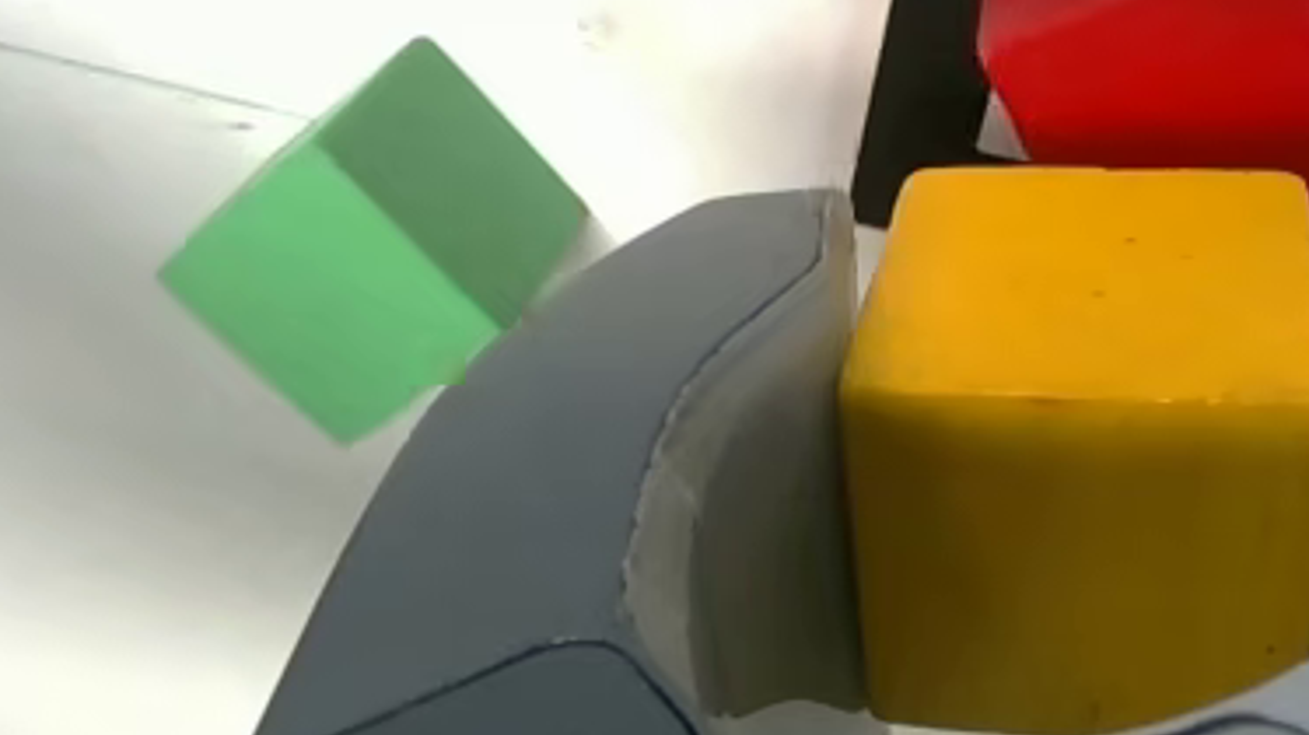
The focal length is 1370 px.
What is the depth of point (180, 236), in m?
0.246
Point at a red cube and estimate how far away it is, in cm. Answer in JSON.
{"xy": [1156, 22], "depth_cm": 16.1}
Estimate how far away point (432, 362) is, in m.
0.202
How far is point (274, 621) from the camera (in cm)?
30.4
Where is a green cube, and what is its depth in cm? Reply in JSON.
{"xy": [404, 232], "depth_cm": 19.1}
